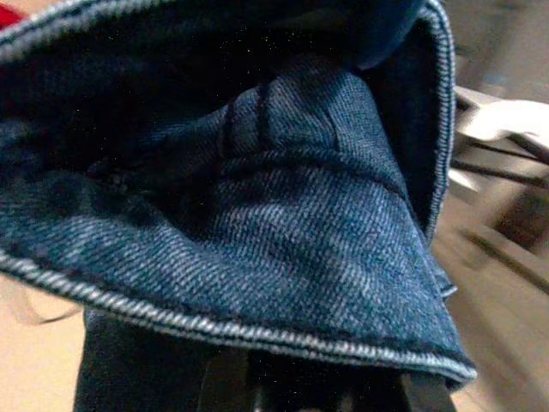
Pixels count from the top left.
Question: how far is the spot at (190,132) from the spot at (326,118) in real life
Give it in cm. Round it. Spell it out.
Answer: three centimetres

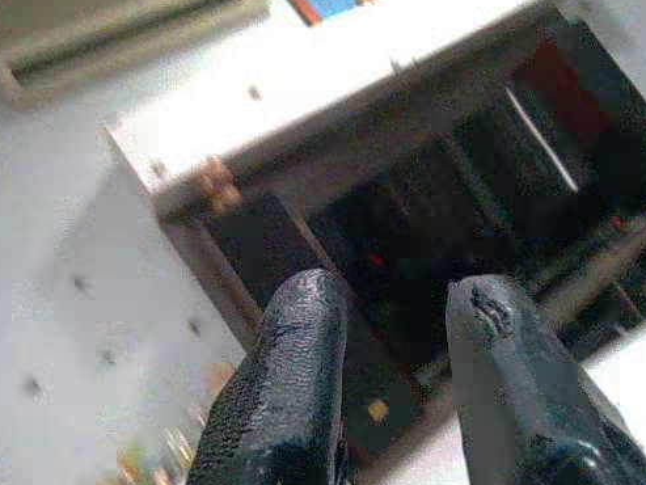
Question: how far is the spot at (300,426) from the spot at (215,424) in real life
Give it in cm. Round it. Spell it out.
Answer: one centimetre

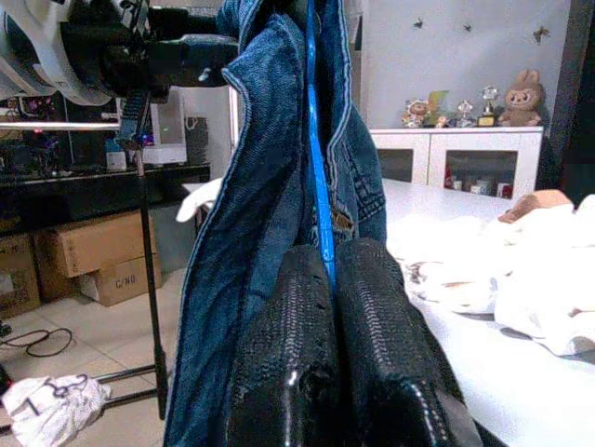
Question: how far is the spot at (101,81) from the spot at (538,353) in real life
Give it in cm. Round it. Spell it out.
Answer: thirty-five centimetres

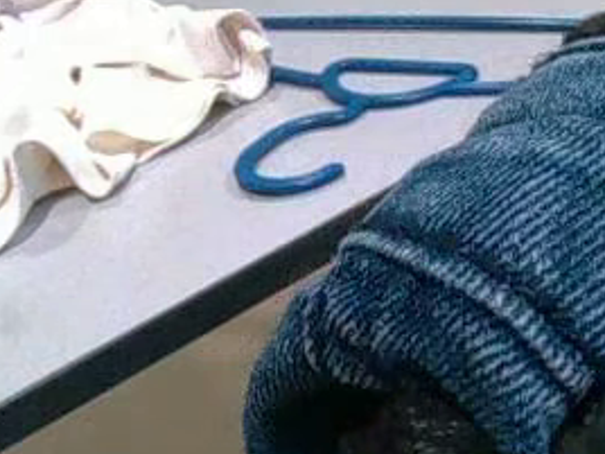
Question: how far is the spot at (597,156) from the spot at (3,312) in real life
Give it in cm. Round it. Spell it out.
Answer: thirty centimetres

